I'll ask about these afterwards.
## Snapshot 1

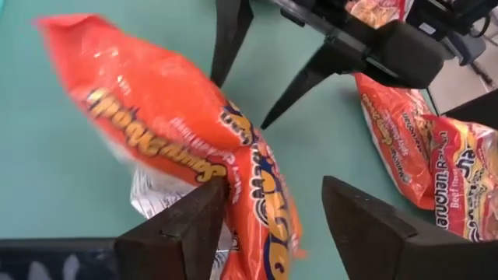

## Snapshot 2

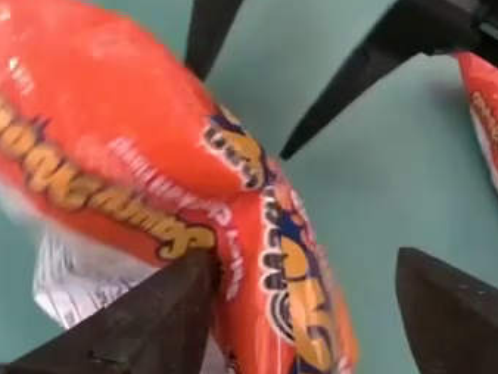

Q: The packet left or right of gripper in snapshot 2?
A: left
